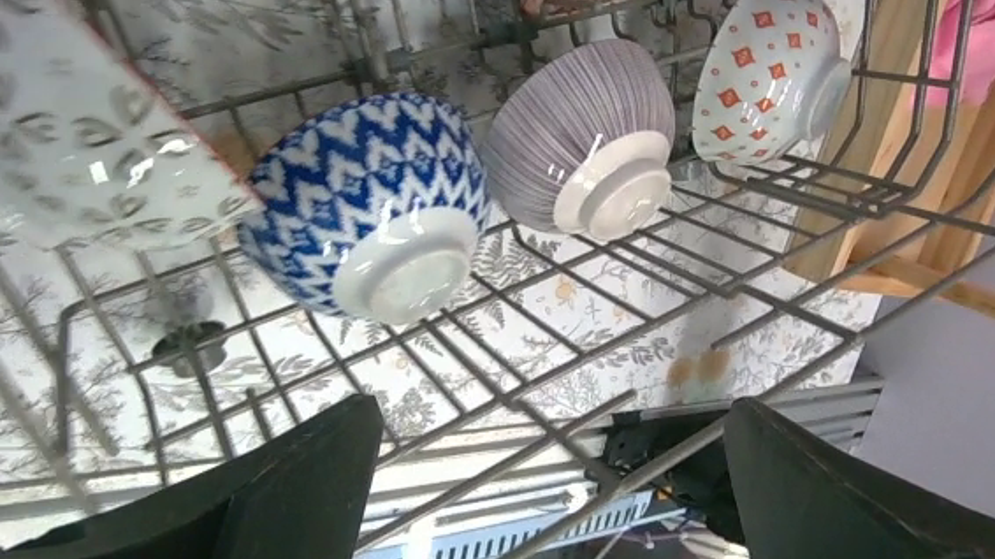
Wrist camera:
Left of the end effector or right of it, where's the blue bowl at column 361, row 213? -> left
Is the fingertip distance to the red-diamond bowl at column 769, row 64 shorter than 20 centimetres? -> no
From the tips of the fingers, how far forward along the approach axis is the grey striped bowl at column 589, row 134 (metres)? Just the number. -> 0.188
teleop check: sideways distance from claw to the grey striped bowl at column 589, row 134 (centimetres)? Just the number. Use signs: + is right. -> 1.7
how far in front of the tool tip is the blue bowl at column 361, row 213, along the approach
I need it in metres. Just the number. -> 0.121
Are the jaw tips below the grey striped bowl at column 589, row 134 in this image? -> yes
